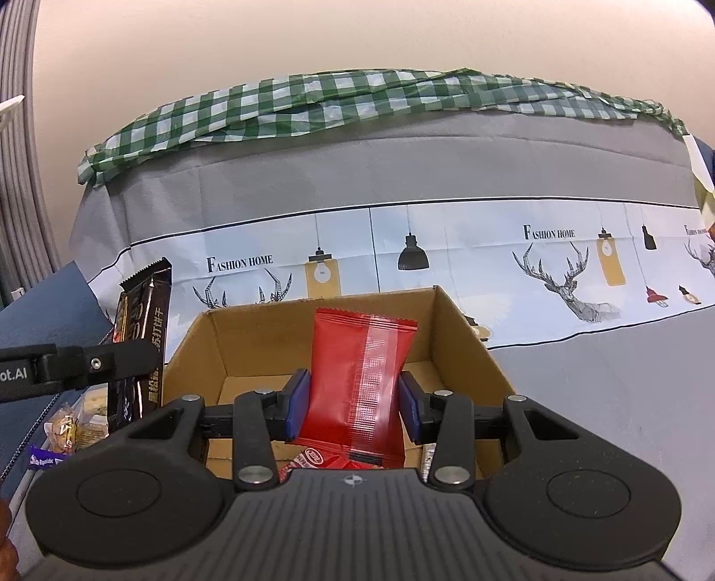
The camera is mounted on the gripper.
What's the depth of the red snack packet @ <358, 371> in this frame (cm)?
14.3

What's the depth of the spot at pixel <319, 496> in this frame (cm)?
5.1

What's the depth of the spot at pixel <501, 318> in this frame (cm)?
52.3

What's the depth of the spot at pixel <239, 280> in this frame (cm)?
60.6

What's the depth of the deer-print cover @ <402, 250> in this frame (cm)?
60.1

